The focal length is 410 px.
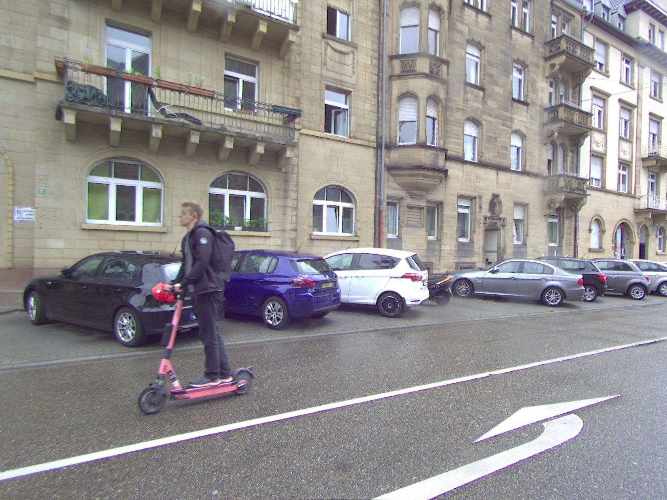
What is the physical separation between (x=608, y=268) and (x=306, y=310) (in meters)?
14.3

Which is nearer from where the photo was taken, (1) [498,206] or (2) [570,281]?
(2) [570,281]

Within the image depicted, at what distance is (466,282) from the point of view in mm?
13826

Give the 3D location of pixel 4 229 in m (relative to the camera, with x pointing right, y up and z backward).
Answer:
(-8.52, 0.50, -10.82)

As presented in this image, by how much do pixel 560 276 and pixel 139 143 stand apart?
1343cm

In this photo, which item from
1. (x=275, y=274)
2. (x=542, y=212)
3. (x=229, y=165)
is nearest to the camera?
(x=275, y=274)

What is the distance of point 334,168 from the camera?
52.1 feet

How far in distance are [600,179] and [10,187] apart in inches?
1187

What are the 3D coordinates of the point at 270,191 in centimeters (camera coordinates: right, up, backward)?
(-215, 194, -1416)

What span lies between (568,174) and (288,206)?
1675 cm

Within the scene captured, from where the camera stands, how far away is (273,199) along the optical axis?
46.5ft

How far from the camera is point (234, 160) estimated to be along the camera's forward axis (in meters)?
13.5

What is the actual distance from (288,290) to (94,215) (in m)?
7.31

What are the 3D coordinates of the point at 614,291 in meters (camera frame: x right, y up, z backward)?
(11.94, -1.68, -17.19)

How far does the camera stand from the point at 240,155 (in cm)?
1358

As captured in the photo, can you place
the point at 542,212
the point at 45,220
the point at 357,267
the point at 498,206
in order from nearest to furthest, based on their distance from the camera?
the point at 357,267 < the point at 45,220 < the point at 498,206 < the point at 542,212

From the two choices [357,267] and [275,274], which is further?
[357,267]

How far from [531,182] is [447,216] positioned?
6780 mm

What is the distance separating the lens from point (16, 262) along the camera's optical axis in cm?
1095

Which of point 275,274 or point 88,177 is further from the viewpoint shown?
point 88,177

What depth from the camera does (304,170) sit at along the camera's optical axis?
15.2 meters

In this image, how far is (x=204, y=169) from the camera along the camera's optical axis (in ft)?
42.6

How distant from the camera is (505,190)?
2120cm
